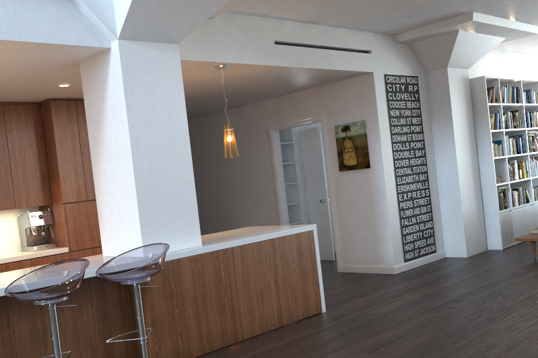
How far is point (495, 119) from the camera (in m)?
8.516
